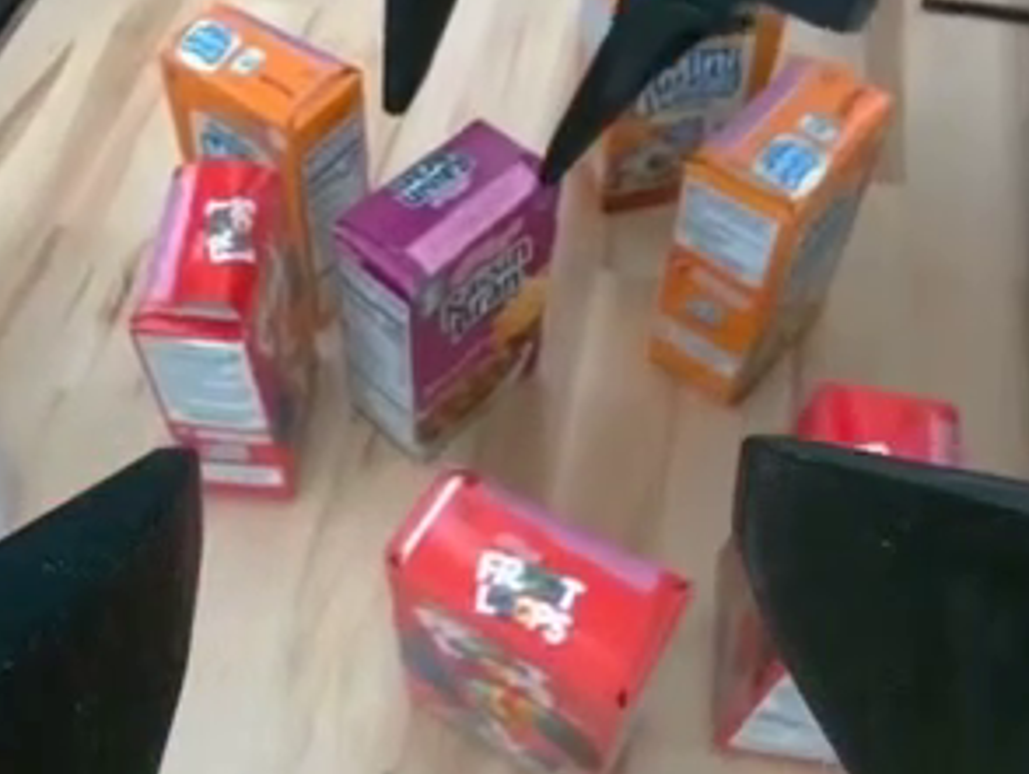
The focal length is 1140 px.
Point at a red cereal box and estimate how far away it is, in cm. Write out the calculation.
Pixel: (540, 614)
Edges: (389, 570), (637, 691)
Span in the image = √((637 - 389)² + (691 - 570)²) = 276 px
Actual span ≈ 7.3 cm
Depth = focal length · actual span / span in the image = 1140 · 7.3 / 276 = 30.2 cm
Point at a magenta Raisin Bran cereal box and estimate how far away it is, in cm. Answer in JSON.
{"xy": [446, 236], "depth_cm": 38.3}
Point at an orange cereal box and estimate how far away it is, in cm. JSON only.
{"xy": [705, 89], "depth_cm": 49.0}
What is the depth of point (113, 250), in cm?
54.9
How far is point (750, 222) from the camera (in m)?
0.393
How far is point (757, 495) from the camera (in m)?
0.102
